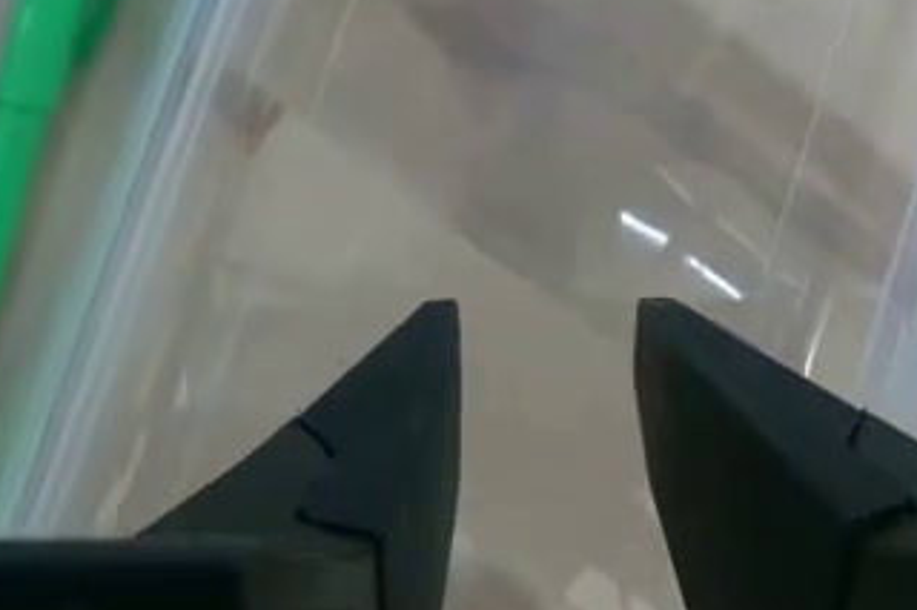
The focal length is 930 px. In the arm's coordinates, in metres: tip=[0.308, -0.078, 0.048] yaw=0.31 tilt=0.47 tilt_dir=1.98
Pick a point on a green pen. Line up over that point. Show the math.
Green pen: at (61, 10)
Going straight down, the gripper lands at: (554, 334)
Offset right in the image ≈ -0.086 m
Offset up in the image ≈ 0.057 m
Image right, in the arm's axes = (cos(yaw), sin(yaw)) = (cos(0.31), sin(0.31)) = (0.952, 0.305)
Image up, in the arm's axes = (-sin(yaw), cos(yaw)) = (-0.305, 0.952)
Move = offset right * image right + offset up * image up = -0.086 * (0.952, 0.305) + 0.057 * (-0.305, 0.952) = (-0.099, 0.028) m
Target = tip + move = (0.308, -0.078) + (-0.099, 0.028) = (0.209, -0.050) m
Length of the move = sqrt((-0.099)^2 + 0.028^2) = 0.103 m
Already lined up (within 0.02 m)? 0.103 >= 0.02, so no
